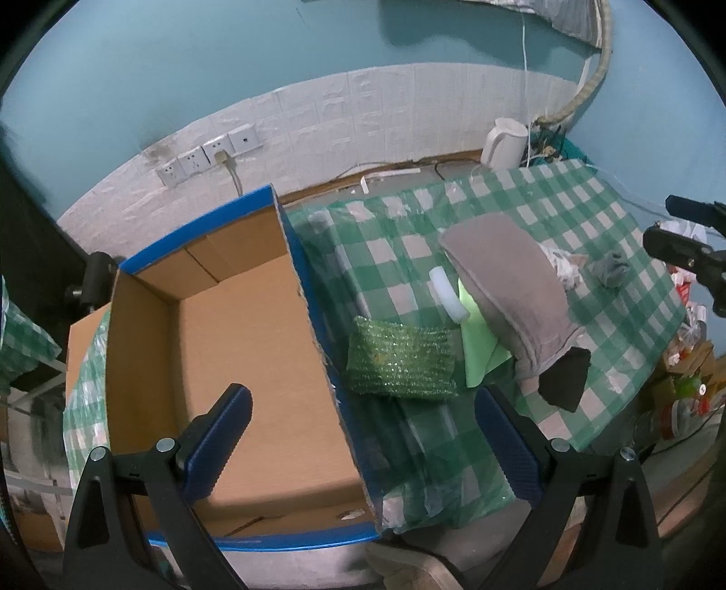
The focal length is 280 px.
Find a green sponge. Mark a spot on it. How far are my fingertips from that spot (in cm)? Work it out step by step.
Where the fingertips would meet: pixel (360, 378), depth: about 13.1 cm
Green sponge: pixel (391, 359), depth: about 25.5 cm
Forward = object depth - fingertip depth = 25.5 - 13.1 = 12.4 cm
Right of the fingertips: about 2.9 cm
Down from the fingertips: about 1.5 cm
Straight-line distance = sqrt(forward^2 + right^2 + down^2) = sqrt(12.4^2 + 2.9^2 + 1.5^2) = 12.8 cm
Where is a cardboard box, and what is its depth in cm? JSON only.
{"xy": [213, 310], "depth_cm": 32.9}
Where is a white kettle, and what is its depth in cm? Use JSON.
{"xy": [505, 144], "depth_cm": 69.8}
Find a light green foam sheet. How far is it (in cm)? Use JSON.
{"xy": [485, 353], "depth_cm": 27.4}
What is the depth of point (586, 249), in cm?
33.8
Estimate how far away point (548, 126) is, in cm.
80.3
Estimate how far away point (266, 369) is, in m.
0.290
